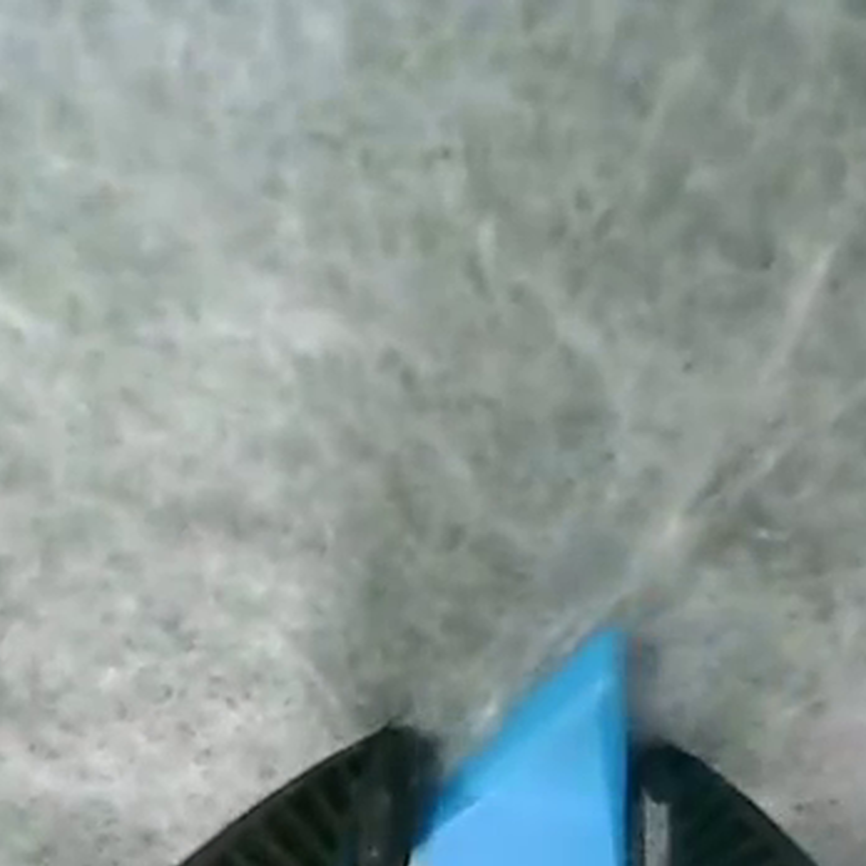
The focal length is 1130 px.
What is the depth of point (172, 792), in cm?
12.7
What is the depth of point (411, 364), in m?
0.100
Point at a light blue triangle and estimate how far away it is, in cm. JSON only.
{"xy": [543, 807], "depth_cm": 11.7}
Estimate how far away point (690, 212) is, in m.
0.093
